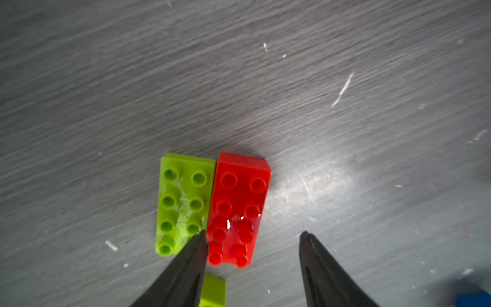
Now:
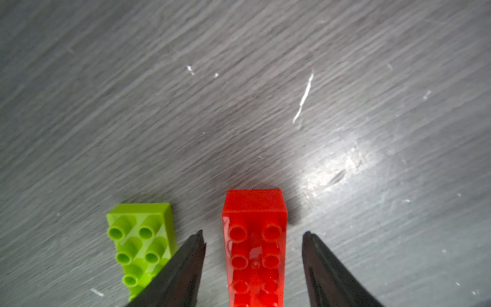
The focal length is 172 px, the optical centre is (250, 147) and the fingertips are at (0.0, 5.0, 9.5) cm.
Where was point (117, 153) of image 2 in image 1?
[181, 103]
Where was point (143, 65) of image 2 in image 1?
[229, 33]
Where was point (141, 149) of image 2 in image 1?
[205, 104]
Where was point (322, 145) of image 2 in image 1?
[349, 129]
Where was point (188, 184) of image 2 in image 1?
[237, 144]
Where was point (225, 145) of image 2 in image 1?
[277, 115]
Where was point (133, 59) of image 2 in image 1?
[222, 26]
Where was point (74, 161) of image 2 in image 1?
[136, 102]
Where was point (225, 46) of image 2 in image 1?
[296, 36]
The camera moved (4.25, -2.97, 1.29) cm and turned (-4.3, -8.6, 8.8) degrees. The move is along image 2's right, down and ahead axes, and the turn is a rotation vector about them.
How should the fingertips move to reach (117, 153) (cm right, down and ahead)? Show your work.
In image 1: (181, 103)
Lens distortion: small
With the camera's turn undone = (181, 103) rotated by (4.3, 8.6, -8.8) degrees = (202, 100)
Disparity in x = 202 - 117 = 85 px
Pixels from centre = 202 - 250 = -48 px
Depth = (focal length × move right - pixels from centre × move ahead) / disparity = (172 × 4.25 - (-48) × 1.29) / 85 = (731 - (-61.92)) / 85 = 792.92 / 85 = 9.3 cm
Right of the camera = (x - centre x) × depth / focal length = (117 - 250) × 9.3 / 172 = -7.2 cm
Down from the camera = (y - centre y) × depth / focal length = (153 - 147) × 9.3 / 172 = 0.3 cm
From the fingertips = (right, down, depth) - fingertips = (-7.2, 0.3, 9.3) - (0.0, 5.0, 9.5) = (-7.2, -4.7, -0.2) cm
Between the fingers? no
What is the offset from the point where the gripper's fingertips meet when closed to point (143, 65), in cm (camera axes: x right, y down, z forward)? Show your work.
In image 1: (229, 33)
Lens distortion: small
With the camera's turn undone = (229, 33) rotated by (4.3, 8.6, -8.8) degrees = (236, 18)
Disparity in x = 236 - 143 = 93 px
Pixels from centre = 236 - 250 = -14 px
Depth = (focal length × move right - pixels from centre × move ahead) / disparity = (172 × 4.25 - (-14) × 1.29) / 93 = (731 - (-18.06)) / 93 = 749.06 / 93 = 8.1 cm
Right of the camera ≈ -5.0 cm
Down from the camera ≈ -3.6 cm
From the fingertips = (right, down, depth) - fingertips = (-5.0, -3.6, 8.1) - (0.0, 5.0, 9.5) = (-5.0, -8.6, -1.4) cm
Between the fingers? no
